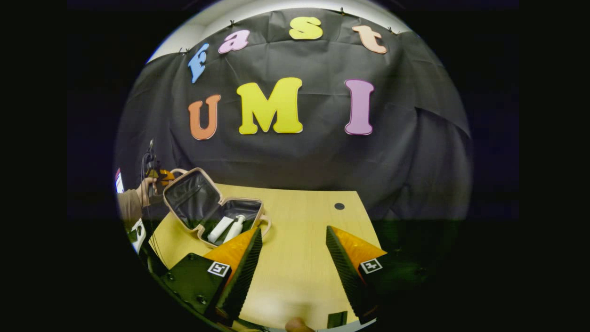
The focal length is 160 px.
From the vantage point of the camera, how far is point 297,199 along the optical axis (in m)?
0.80

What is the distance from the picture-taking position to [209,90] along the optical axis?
71.4cm

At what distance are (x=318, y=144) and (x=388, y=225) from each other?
89.0 centimetres

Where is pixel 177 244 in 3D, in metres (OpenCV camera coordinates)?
(-0.470, 0.336, 0.397)

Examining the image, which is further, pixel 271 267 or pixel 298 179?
pixel 298 179

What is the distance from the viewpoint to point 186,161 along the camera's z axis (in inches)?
36.73

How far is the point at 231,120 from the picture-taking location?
76.6 cm

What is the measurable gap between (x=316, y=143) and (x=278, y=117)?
240 millimetres

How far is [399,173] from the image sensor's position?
79.1cm

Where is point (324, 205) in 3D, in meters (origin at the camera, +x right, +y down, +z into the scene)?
(0.150, 0.223, 0.750)

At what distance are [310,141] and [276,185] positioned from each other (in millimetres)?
351

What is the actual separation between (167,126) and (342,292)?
1440 mm

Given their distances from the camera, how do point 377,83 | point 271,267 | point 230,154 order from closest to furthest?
point 271,267, point 377,83, point 230,154

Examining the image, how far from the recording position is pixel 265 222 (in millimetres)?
598

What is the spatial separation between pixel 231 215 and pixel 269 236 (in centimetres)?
19.8

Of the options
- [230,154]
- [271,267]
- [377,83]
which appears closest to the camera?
[271,267]

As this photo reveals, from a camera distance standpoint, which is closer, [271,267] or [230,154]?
[271,267]

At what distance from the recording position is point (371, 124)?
0.70 metres

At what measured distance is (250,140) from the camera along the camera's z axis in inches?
31.34

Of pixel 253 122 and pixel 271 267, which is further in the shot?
pixel 253 122

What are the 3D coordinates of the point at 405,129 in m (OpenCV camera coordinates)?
(0.618, -0.249, 0.687)

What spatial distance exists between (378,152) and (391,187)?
0.28 meters

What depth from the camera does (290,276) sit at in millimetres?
365
